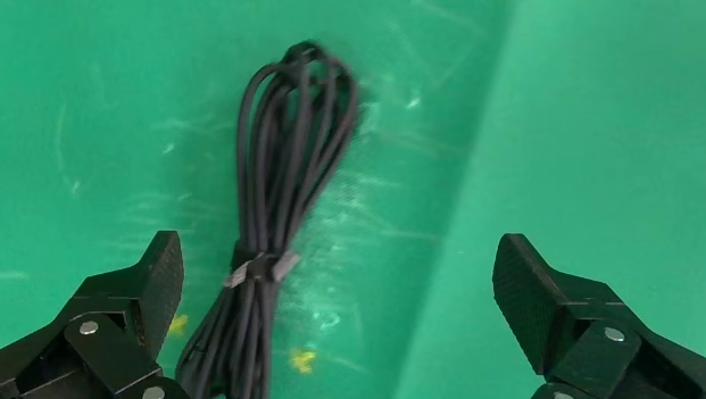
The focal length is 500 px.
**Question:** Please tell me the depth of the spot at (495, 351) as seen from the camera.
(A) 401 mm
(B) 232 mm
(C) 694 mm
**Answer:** B

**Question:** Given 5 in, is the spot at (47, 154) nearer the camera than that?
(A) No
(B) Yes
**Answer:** A

